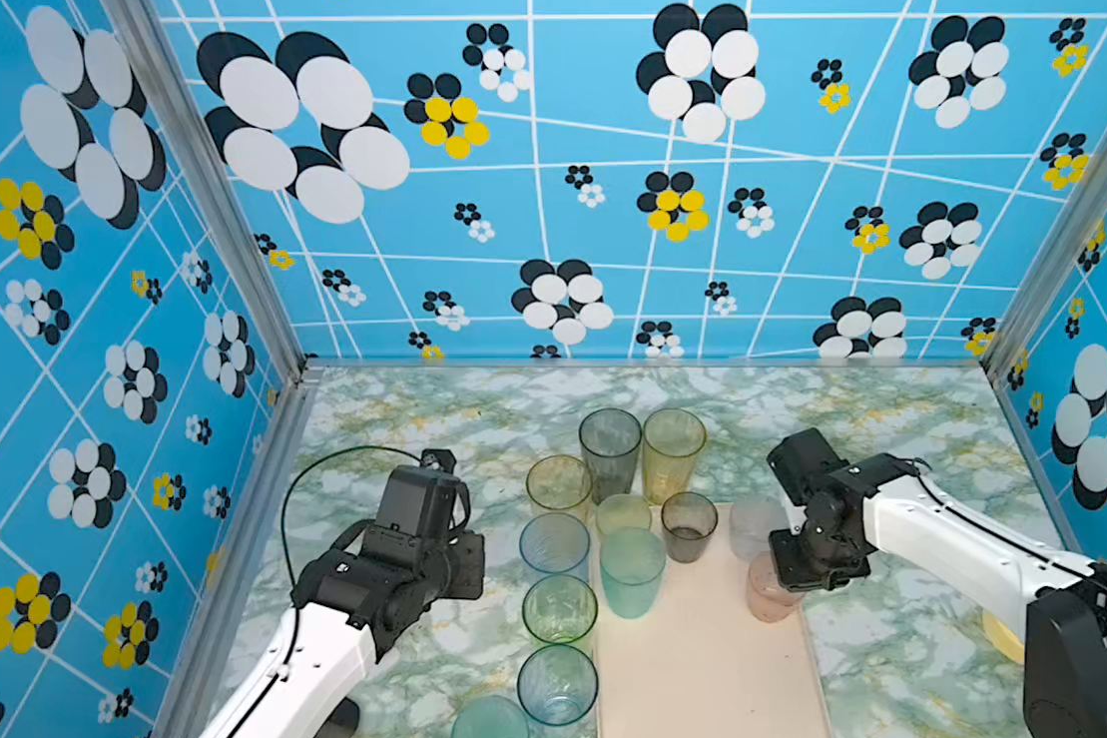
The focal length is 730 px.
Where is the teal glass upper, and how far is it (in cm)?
(634, 570), 87.0 cm
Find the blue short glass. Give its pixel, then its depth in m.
(551, 542), 0.933 m
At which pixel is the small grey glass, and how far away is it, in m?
(689, 516), 0.996 m
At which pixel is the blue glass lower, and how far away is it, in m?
(556, 691), 0.858 m
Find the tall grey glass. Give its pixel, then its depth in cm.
(609, 454), 95.1 cm
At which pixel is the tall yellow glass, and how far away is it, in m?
(671, 452), 0.948 m
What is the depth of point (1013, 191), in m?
1.020
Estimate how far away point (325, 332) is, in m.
1.228
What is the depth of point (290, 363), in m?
1.239
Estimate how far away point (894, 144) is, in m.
0.979
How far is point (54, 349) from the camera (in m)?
0.741
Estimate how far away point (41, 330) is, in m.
0.722
